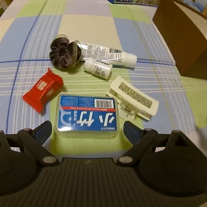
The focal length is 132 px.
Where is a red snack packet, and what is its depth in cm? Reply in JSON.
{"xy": [43, 92], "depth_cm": 18.2}
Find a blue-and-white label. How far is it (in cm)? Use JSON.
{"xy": [88, 116], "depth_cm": 16.3}
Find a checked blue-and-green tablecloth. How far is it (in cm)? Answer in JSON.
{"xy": [91, 24], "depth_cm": 30.6}
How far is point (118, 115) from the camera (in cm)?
17.0
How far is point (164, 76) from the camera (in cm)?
25.7
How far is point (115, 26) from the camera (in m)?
0.316
